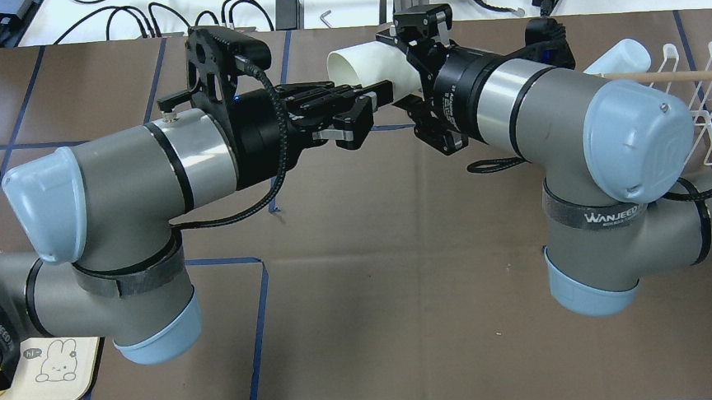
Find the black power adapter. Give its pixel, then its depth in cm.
(289, 6), 121.7 cm
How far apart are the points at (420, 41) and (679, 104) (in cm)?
27.6
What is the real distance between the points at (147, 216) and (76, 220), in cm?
4.8
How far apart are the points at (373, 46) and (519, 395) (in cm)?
49.1
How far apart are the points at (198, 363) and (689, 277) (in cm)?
72.5
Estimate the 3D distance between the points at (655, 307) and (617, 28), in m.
0.539
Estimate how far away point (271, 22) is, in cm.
117.3
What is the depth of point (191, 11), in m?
1.235
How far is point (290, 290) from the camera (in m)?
0.870
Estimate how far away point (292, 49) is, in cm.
107.7
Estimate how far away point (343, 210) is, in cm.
92.7
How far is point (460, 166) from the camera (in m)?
0.948
